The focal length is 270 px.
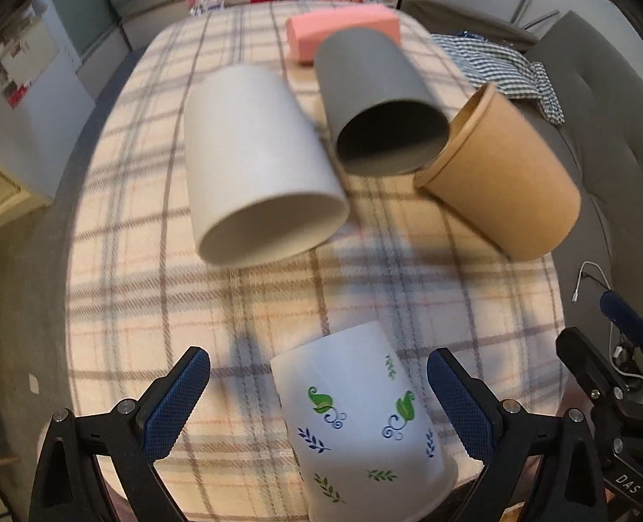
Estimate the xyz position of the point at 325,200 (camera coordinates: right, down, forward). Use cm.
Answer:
(0.2, -2.8, 12.1)

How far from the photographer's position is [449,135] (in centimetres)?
13.5

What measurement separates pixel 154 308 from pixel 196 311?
2.9 cm

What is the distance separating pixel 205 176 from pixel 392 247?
0.113 metres

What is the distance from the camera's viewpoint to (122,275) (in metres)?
0.142

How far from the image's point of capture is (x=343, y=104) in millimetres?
125

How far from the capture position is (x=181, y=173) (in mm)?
166

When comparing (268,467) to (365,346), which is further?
(268,467)

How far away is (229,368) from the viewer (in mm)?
134

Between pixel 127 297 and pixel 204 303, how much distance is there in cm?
5.7

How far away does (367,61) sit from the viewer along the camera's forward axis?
12.2cm

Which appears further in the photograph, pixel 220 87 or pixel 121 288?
pixel 121 288

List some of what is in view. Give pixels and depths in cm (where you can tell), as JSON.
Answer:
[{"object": "white cup", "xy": [259, 167], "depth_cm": 9.2}, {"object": "grey cup", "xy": [381, 106]}, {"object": "leaf-printed paper cup", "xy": [364, 438]}]

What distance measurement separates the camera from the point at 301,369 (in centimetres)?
9.5

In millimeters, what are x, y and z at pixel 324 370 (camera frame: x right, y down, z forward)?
(1, 40, 92)

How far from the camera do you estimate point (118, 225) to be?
0.151 m

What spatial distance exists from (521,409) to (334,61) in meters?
0.197

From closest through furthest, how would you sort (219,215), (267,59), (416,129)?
(219,215), (416,129), (267,59)
